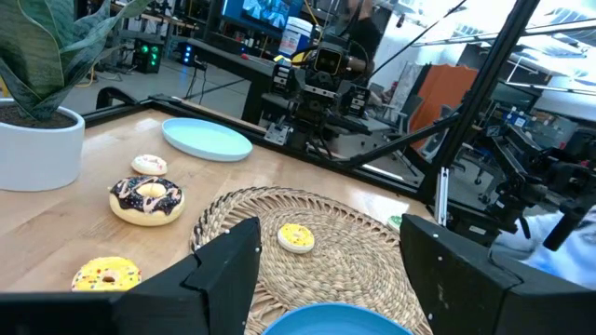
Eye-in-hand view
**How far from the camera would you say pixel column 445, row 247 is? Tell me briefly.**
7.8 centimeters or so.

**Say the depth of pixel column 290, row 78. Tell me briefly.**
It's roughly 54.6 centimeters from the lens.

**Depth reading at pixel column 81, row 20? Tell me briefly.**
Pixel column 81, row 20 sits about 34.8 centimeters away.

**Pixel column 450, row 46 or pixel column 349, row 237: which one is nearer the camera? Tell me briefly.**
pixel column 349, row 237

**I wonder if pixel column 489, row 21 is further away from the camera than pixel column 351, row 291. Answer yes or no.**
yes

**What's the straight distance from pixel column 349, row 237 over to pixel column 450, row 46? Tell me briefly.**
Approximately 485.7 centimeters.

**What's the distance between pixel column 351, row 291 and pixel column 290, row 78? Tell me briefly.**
About 37.3 centimeters apart.

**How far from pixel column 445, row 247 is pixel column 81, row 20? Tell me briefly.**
Roughly 44.5 centimeters in a straight line.

